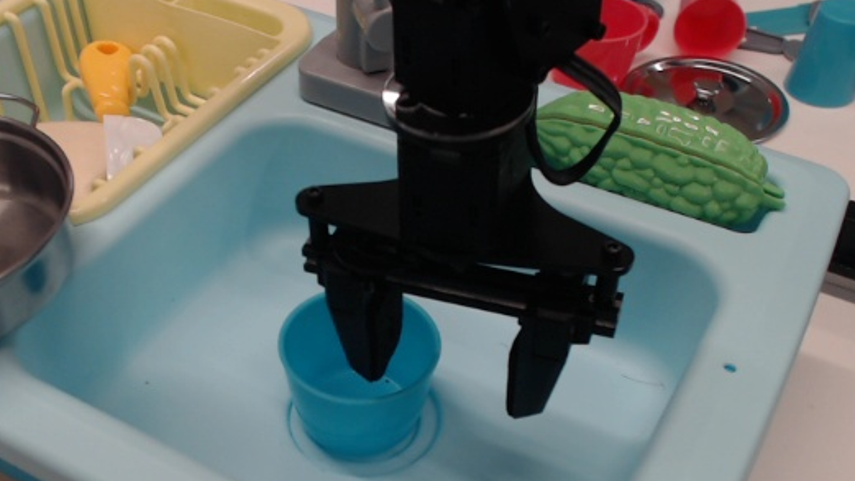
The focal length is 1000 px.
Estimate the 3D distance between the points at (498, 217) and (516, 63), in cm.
4.7
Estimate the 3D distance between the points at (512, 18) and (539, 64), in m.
0.02
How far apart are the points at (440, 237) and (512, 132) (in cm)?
4.3
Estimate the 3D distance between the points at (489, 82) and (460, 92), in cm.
0.8
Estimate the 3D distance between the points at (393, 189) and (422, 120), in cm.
5.5
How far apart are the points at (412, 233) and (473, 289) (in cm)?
2.9
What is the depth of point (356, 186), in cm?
31.0
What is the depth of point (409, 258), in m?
0.31
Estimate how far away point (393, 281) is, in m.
0.31
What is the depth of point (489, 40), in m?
0.24
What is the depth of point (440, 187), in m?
0.27
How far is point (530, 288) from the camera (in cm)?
29.9
